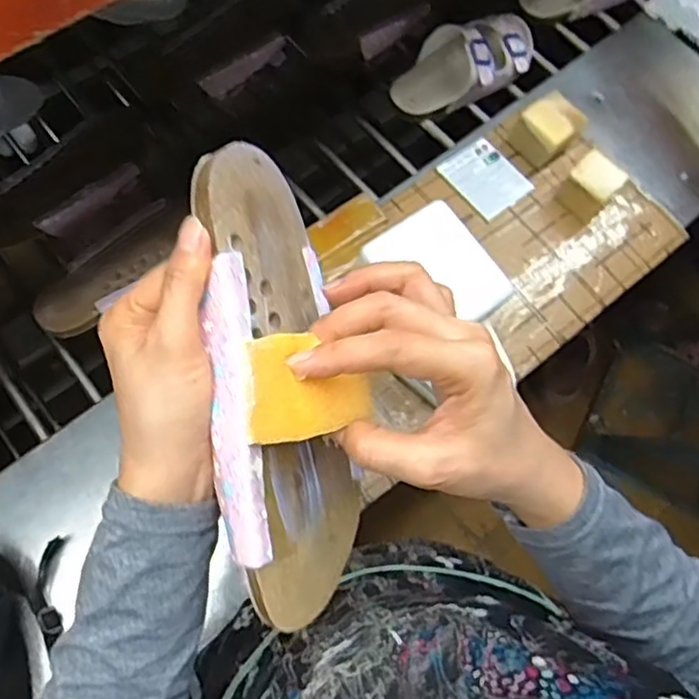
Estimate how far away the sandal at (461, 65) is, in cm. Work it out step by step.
Endpoints: (390, 96), (530, 30)
Real size ≈ 19.4 cm
Size in pixels = √((530 - 390)² + (96 - 30)²) = 155 px
Focal length ≈ 650 px
Depth = focal length · real size / size in pixels = 650 · 19.4 / 155 = 81.4 cm
